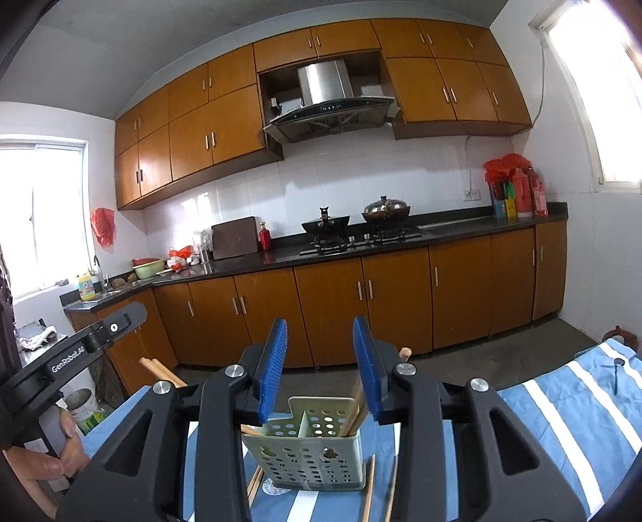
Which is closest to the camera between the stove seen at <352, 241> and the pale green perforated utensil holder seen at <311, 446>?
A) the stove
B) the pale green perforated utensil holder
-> B) the pale green perforated utensil holder
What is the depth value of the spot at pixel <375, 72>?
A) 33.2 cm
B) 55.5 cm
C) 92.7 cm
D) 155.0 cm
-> D) 155.0 cm
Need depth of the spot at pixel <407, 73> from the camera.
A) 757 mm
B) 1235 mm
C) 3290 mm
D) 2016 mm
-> B) 1235 mm
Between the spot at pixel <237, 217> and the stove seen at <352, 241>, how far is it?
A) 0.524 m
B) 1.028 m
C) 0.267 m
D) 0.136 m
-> B) 1.028 m
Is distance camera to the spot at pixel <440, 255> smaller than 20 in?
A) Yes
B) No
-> B) No
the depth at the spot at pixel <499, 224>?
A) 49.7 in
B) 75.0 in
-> A) 49.7 in
